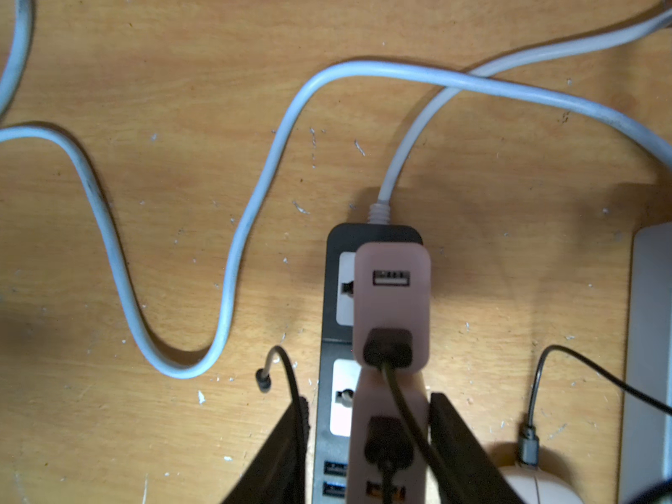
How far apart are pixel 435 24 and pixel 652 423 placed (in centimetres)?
22.7

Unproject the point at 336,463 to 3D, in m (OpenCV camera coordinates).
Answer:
(0.001, 0.090, 0.130)

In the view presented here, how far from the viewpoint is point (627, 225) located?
0.14 m

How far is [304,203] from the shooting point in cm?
17.8

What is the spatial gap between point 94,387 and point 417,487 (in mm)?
223

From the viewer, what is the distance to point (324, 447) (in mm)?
132

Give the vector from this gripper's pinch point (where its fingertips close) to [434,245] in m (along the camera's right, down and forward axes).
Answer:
(0.049, -0.054, 0.066)

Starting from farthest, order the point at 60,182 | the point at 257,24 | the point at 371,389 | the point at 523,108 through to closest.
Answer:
1. the point at 60,182
2. the point at 257,24
3. the point at 523,108
4. the point at 371,389

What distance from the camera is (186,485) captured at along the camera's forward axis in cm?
18.7

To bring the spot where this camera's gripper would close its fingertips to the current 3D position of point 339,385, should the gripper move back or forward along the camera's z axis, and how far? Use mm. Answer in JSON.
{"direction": "forward", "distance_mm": 36}

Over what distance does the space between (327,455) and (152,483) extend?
13.7 centimetres

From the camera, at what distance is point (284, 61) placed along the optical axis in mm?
186

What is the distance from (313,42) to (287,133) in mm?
59

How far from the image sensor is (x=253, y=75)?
0.623 ft

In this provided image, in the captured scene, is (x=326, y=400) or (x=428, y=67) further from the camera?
(x=428, y=67)

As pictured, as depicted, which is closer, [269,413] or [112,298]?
[269,413]

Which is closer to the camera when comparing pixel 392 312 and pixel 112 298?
pixel 392 312

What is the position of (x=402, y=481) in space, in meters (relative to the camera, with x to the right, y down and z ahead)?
(0.018, 0.058, 0.075)

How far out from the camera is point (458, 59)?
162 millimetres

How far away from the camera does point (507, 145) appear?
155mm

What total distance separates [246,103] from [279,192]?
61 millimetres

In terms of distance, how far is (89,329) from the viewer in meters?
0.21

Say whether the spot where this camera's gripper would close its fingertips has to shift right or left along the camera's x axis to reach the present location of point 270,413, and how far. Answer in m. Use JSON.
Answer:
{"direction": "left", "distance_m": 0.049}

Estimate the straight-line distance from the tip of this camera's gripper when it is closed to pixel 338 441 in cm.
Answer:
4.7

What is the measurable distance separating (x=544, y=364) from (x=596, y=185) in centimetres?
9.7

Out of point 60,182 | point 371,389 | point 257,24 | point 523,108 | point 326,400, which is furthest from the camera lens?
point 60,182

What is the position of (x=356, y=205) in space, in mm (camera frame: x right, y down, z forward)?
(14, -27, 171)
